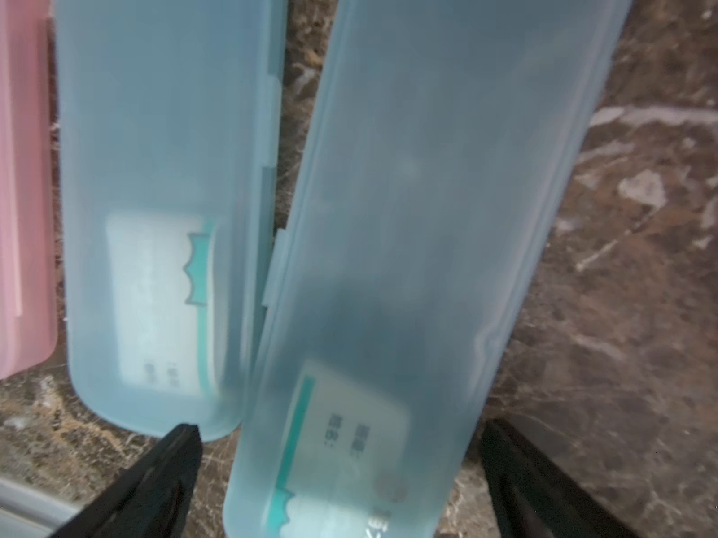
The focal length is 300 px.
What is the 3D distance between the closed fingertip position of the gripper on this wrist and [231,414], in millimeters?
41

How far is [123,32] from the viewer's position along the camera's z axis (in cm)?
9.1

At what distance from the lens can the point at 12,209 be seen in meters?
0.101

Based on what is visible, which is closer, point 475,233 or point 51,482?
point 475,233

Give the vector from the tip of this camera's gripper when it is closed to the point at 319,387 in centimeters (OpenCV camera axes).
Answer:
(-0.6, -1.3, 0.8)

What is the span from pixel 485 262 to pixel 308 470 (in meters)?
0.091

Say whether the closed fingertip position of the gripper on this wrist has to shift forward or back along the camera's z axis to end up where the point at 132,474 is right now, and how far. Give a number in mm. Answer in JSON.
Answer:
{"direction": "back", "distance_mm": 25}

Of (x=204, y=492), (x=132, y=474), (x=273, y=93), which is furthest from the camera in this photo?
(x=204, y=492)

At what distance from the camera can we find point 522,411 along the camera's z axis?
11.5cm

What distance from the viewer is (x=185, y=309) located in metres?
0.100

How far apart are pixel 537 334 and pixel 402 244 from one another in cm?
5.5

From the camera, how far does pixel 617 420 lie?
0.370 feet

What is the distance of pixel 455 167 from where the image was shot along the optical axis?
0.344ft

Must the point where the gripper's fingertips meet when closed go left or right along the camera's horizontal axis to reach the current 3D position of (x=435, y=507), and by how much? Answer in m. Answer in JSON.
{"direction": "right", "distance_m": 0.034}

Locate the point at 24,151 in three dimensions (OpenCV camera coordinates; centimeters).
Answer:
(-12.6, -4.1, 10.3)

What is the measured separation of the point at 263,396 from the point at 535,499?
79 millimetres

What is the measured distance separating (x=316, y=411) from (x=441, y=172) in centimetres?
8.7

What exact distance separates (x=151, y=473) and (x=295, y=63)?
12.2 cm

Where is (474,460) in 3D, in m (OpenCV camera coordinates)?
(0.043, 0.068, 0.118)

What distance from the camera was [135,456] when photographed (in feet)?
0.432

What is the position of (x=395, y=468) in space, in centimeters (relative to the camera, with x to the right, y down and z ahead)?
(1.2, 6.4, 10.4)

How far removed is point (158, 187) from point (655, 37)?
0.521 feet

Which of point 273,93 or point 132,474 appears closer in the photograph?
point 132,474

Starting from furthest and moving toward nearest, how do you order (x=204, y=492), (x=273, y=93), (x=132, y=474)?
1. (x=204, y=492)
2. (x=273, y=93)
3. (x=132, y=474)

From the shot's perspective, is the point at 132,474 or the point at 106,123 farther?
the point at 106,123

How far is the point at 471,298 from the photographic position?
11.0cm

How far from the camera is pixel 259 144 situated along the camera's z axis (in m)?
0.091
